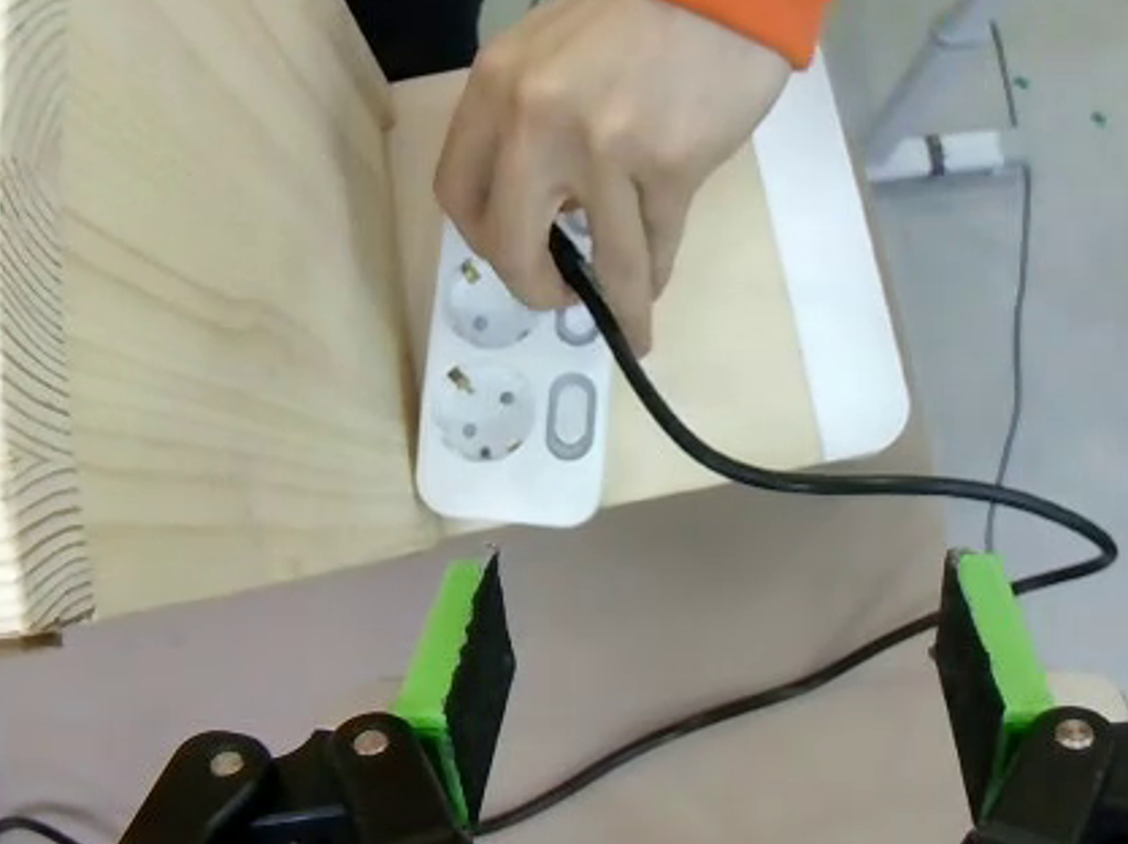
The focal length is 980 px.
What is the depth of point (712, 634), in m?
0.43
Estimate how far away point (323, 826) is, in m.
0.09
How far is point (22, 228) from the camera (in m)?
0.11
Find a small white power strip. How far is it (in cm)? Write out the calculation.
Position in the image: (518, 380)
Endpoints: (426, 370), (609, 387)
Span in the image = sqrt((609 - 426)^2 + (387 - 370)^2) = 184 px
Physical span: about 6.9 cm
Depth = focal length * physical span / span in the image = 980 * 6.9 / 184 = 36.8 cm
